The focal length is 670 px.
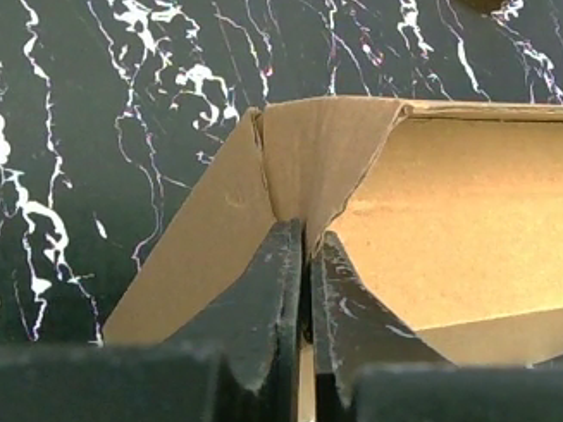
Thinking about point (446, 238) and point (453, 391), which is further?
point (446, 238)

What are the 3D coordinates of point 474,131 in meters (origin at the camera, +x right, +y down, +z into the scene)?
(0.057, -0.023, 0.194)

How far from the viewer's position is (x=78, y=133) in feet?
1.143

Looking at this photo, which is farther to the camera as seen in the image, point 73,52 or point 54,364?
point 73,52

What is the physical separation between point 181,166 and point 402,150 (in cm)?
20.5

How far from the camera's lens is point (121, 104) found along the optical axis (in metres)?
0.366

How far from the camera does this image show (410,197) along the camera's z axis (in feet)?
0.568

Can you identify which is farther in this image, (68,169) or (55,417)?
(68,169)

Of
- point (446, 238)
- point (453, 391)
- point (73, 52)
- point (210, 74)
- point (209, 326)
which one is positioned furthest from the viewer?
point (210, 74)

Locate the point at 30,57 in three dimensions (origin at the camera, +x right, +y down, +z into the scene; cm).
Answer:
(-13.2, -8.1, 35.6)

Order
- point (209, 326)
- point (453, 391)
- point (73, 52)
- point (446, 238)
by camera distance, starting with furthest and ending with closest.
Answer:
point (73, 52) → point (446, 238) → point (209, 326) → point (453, 391)

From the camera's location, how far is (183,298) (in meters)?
0.194

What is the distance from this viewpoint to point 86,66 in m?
0.368

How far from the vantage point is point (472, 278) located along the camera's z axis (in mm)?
170

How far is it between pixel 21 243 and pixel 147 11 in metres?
0.166

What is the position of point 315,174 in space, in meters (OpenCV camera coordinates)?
(0.007, -0.008, 0.138)

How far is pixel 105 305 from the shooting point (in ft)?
1.035

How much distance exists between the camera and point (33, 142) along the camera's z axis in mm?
336

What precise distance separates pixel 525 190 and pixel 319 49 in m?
0.282

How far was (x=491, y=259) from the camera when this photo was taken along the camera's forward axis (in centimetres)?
17.5

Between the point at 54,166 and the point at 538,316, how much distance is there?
243mm

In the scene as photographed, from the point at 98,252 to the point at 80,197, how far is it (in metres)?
0.030

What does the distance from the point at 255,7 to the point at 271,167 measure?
0.316 metres
